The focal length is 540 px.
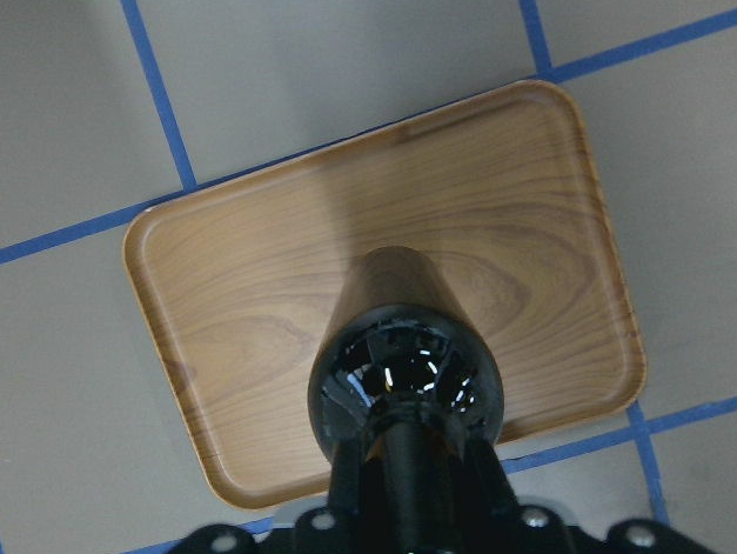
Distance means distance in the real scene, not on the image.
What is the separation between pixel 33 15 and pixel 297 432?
332 mm

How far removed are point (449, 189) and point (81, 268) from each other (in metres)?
0.259

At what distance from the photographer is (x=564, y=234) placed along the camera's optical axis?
1.155 feet

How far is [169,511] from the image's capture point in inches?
15.84

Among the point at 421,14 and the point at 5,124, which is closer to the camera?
the point at 421,14

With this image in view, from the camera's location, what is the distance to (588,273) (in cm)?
35.4

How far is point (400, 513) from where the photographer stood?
0.125 meters

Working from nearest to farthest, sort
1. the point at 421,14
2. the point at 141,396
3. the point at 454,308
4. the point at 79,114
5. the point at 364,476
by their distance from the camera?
1. the point at 364,476
2. the point at 454,308
3. the point at 421,14
4. the point at 79,114
5. the point at 141,396

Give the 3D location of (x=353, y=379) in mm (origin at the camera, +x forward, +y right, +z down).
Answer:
(190, -5, 36)

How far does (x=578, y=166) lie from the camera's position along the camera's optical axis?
0.345m

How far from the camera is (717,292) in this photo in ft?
1.162

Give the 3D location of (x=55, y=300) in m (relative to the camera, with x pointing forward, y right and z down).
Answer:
(0.385, -0.221, 0.017)

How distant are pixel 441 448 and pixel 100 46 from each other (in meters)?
0.349

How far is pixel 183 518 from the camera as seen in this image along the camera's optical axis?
40.2 centimetres

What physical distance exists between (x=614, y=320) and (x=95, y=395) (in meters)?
0.365

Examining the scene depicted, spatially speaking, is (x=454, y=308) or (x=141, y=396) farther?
(x=141, y=396)

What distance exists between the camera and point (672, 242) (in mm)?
351

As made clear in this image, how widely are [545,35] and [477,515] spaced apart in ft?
1.009

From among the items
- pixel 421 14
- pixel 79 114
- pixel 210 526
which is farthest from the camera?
pixel 79 114

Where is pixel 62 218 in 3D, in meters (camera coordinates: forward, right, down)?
(0.376, -0.211, -0.041)

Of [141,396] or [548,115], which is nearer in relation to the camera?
[548,115]

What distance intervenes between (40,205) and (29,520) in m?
0.239

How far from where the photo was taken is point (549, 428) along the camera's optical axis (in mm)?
365
